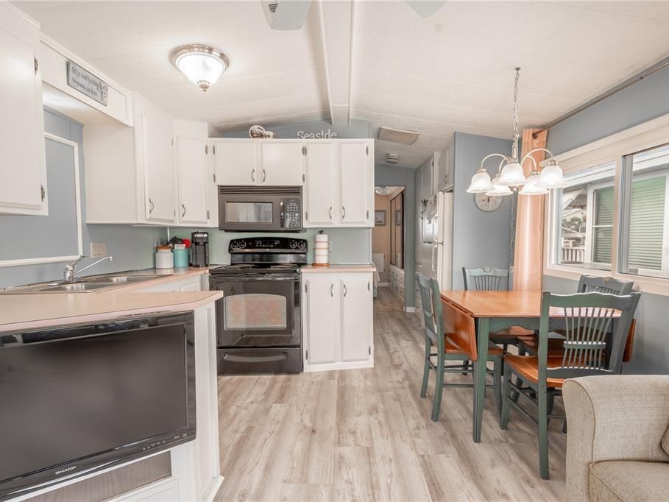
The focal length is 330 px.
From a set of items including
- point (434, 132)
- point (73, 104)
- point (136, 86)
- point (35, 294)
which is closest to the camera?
point (35, 294)

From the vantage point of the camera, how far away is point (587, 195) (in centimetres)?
312

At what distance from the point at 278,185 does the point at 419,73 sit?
65.3 inches

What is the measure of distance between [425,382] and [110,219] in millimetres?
2746

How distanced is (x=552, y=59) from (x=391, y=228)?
6.36 m

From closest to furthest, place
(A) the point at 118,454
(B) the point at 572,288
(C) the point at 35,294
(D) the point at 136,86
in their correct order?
(A) the point at 118,454 < (C) the point at 35,294 < (D) the point at 136,86 < (B) the point at 572,288

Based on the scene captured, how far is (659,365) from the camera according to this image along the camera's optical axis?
213 centimetres

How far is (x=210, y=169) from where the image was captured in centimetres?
339

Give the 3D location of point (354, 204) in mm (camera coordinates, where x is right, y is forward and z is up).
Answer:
(206, 3449, 495)

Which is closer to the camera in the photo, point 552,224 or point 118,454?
point 118,454

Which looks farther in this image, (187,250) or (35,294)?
(187,250)

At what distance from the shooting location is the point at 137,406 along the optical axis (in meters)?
1.14

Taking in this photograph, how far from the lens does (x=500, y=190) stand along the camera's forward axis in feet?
7.78

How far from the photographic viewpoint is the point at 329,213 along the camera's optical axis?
3451 mm

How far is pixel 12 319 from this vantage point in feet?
3.24

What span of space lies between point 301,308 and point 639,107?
2.99m

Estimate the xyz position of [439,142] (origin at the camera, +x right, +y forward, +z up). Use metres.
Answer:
(1.34, 4.21, 1.40)

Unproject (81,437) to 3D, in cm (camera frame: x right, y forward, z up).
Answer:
(-83, 105, -61)

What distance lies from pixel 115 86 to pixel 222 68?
84 cm

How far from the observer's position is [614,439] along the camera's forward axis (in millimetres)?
1168

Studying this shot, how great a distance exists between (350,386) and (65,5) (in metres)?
3.04

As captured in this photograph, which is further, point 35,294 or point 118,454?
point 35,294

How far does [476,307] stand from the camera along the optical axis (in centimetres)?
212
